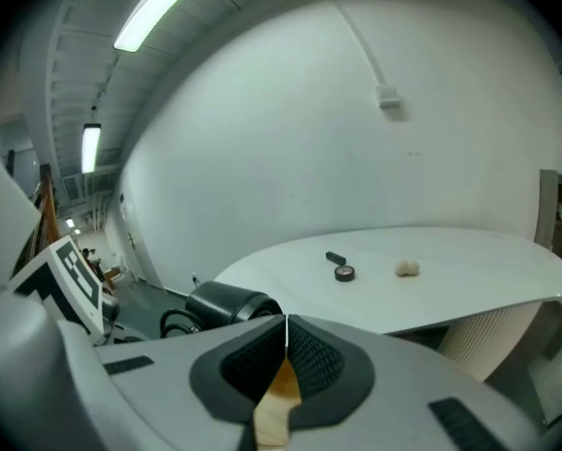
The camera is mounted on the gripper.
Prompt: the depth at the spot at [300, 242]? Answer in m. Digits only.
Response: 0.684

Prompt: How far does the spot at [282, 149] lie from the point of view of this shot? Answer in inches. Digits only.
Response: 29.0

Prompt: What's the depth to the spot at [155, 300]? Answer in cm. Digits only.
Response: 182.2

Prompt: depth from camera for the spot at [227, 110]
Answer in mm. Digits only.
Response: 814

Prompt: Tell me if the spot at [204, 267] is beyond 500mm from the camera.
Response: yes

